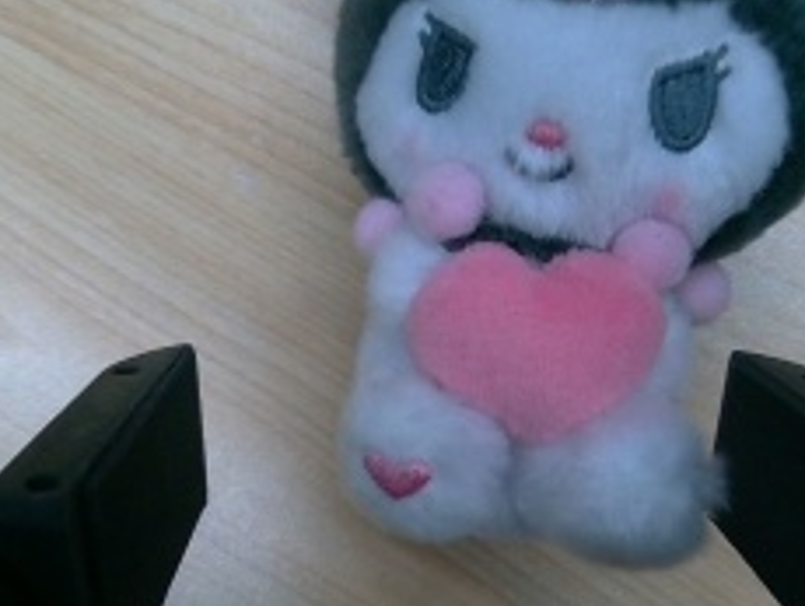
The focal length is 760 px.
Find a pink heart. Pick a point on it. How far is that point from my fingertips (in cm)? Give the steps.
Where the fingertips would meet: pixel (454, 415), depth ≈ 11.2 cm
Pink heart: pixel (537, 338), depth ≈ 9.1 cm
Ahead = object depth - fingertip depth = 9.1 - 11.2 = -2.1 cm
Right of the fingertips ≈ 0.8 cm
Down from the fingertips ≈ -1.0 cm
Distance = sqrt(ahead^2 + right^2 + down^2) = sqrt((-2.1)^2 + 0.8^2 + (-1.0)^2) = 2.5 cm
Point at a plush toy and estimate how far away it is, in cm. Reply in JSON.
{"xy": [593, 96], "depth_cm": 9.5}
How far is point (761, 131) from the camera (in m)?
0.095
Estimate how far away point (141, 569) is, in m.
0.079
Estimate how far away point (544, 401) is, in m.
0.092
